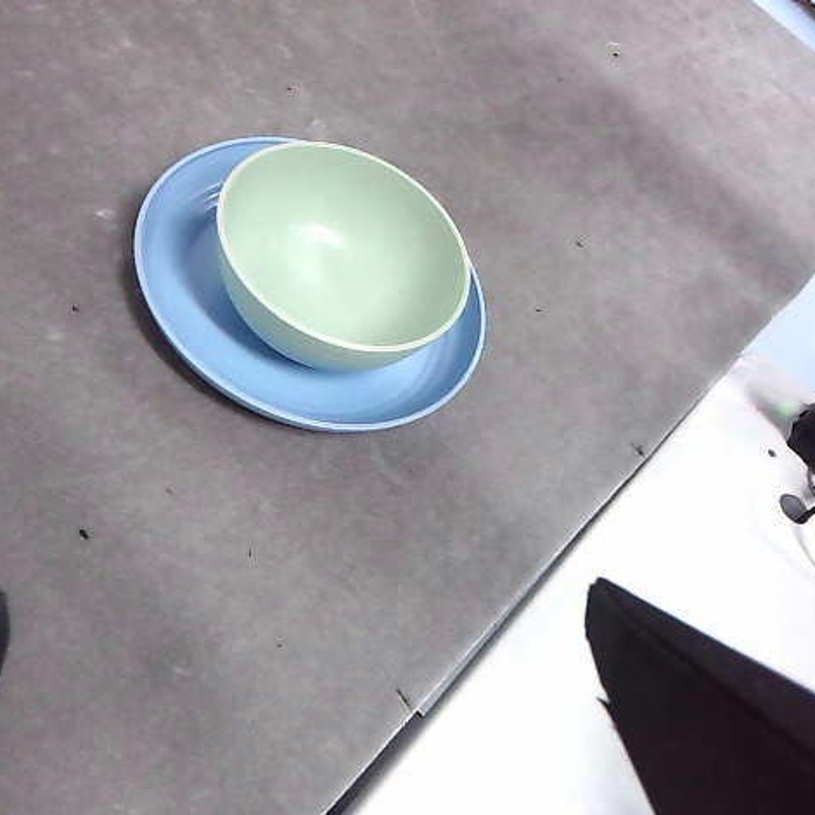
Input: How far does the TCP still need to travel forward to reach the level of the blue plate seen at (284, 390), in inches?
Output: About 11.1 in
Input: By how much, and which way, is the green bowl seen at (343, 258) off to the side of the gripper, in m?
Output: 0.024 m to the right
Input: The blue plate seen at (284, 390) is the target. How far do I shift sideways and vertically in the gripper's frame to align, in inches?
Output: 0.4 in to the left, then 2.3 in down
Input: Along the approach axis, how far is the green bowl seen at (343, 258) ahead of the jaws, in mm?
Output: About 364 mm
